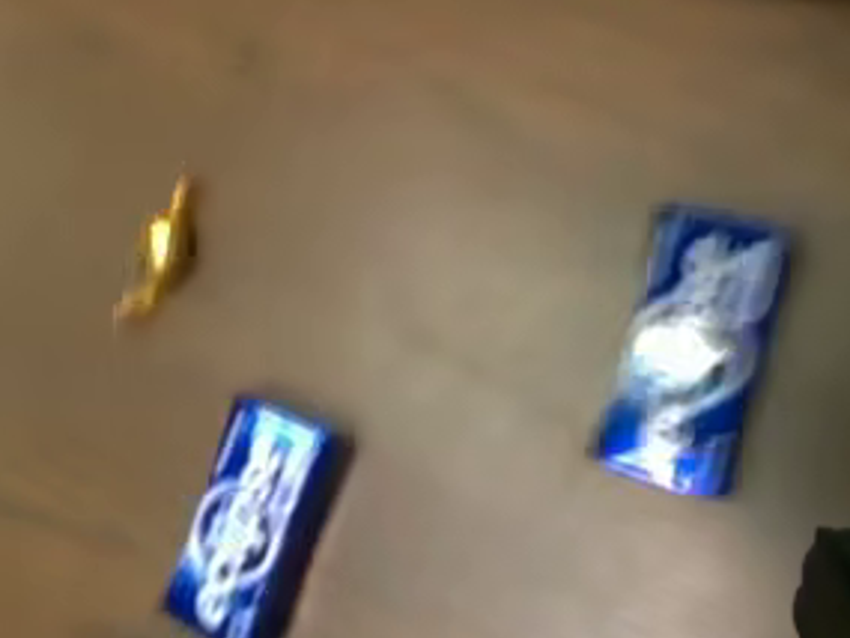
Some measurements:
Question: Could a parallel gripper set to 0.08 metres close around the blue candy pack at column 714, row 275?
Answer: Yes

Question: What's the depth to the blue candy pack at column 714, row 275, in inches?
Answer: Roughly 10.3 inches from the viewpoint.

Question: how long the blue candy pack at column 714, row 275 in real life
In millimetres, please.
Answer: I make the blue candy pack at column 714, row 275 about 76 millimetres.

